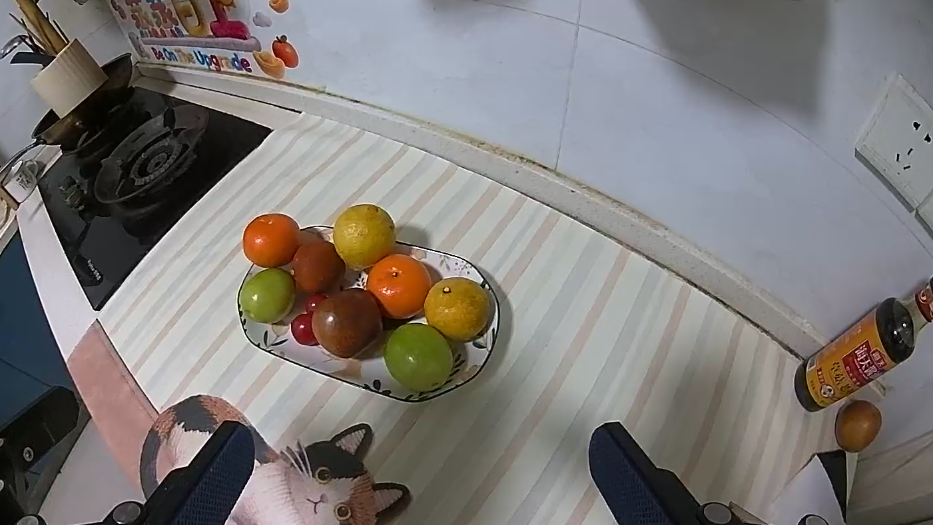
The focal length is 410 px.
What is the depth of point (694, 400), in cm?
34.3
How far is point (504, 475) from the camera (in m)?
0.34
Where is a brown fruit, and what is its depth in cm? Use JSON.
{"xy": [347, 322], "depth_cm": 35.0}
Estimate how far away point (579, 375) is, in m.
0.37
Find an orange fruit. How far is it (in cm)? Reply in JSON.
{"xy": [398, 280], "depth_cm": 37.6}
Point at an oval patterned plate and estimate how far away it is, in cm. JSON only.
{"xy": [365, 371], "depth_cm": 38.0}
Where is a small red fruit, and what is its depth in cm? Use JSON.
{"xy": [302, 322], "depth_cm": 38.9}
